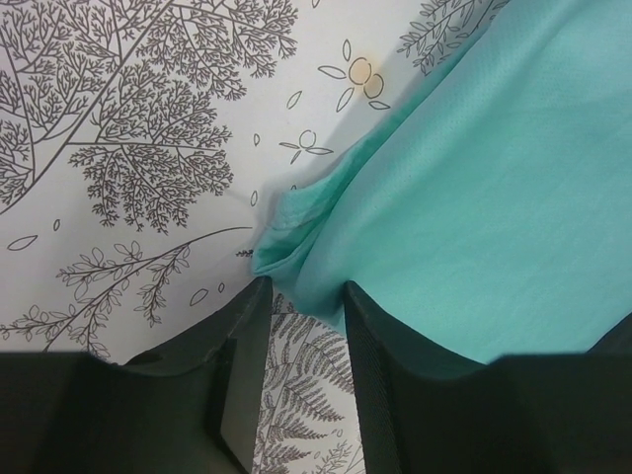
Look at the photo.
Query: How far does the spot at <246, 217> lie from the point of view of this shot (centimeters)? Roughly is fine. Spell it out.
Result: fourteen centimetres
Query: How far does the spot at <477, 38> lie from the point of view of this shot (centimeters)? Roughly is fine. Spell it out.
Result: fifteen centimetres
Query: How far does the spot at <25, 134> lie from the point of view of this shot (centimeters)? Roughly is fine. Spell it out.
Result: eleven centimetres
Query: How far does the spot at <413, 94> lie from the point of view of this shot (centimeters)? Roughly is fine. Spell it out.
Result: fifteen centimetres
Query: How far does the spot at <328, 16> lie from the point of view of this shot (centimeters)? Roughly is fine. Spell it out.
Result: thirteen centimetres
